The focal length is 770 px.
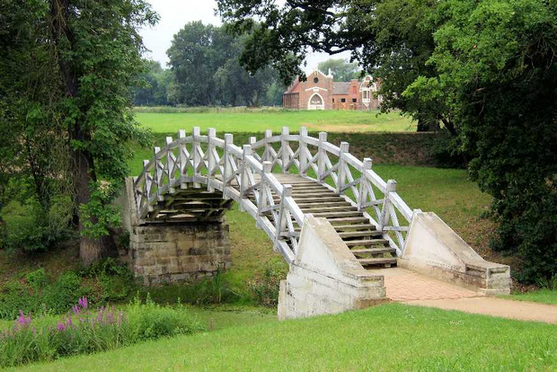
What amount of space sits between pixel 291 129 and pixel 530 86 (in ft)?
118

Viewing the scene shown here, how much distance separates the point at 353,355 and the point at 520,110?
13.3 meters

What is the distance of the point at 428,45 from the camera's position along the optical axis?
101ft

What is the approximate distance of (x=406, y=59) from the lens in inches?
1243

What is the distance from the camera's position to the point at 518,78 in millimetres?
20922

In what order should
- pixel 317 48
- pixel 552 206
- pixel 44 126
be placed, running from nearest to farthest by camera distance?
1. pixel 552 206
2. pixel 44 126
3. pixel 317 48

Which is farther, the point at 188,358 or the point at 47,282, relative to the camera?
the point at 47,282

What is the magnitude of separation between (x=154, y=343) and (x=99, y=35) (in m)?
12.9

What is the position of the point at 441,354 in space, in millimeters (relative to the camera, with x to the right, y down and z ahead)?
(1923, 1987, 9109)

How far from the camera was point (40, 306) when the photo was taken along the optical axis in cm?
2242

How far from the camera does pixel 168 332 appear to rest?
15648mm

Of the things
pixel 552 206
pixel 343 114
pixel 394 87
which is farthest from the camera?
pixel 343 114

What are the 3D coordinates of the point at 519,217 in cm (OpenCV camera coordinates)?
(677, 87, 2167)

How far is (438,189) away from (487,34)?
49.2 ft

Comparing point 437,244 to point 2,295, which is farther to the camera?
point 2,295

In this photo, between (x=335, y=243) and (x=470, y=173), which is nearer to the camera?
(x=335, y=243)

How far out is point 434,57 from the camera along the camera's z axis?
19344mm

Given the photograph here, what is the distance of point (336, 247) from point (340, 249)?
0.09 metres

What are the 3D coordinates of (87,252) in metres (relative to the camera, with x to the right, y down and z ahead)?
(-6.28, 2.20, 25.39)

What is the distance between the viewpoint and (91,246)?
83.3 feet

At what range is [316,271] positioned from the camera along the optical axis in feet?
49.6

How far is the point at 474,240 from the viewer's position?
971 inches

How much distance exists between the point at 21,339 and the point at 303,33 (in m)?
28.8
